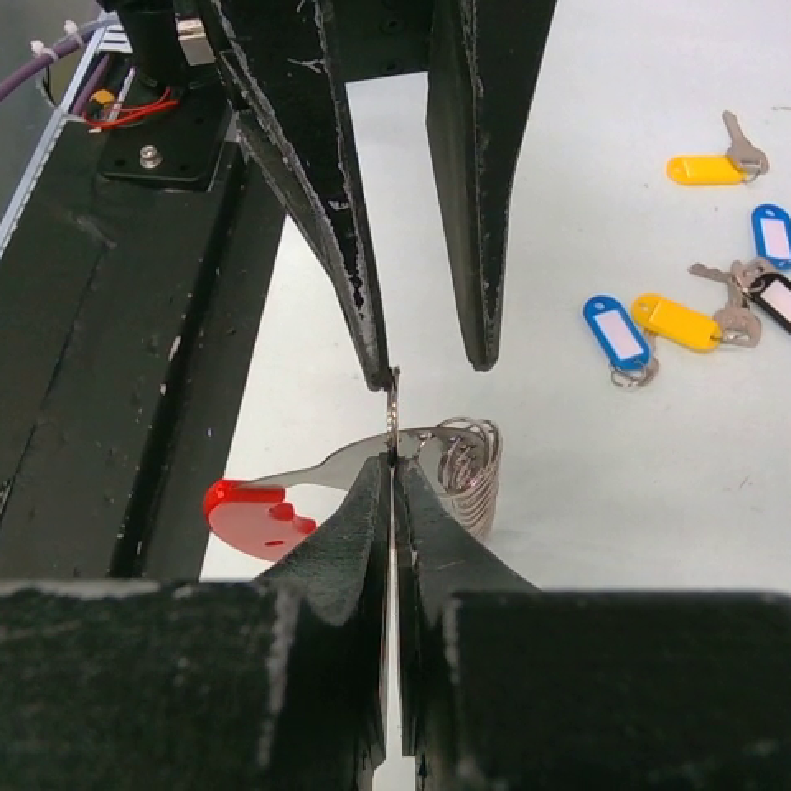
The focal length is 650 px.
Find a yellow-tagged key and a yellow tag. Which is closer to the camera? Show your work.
Yellow-tagged key: pixel (656, 313), depth: about 34.8 cm
Yellow tag: pixel (699, 168), depth: about 39.0 cm
Comparison: 34.8 < 39.0
Answer: yellow-tagged key
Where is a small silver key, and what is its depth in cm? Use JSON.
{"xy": [747, 157], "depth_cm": 39.3}
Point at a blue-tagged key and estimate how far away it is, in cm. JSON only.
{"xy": [773, 226], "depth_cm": 37.2}
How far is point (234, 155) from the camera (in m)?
0.405
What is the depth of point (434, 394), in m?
0.337
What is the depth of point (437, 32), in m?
0.128
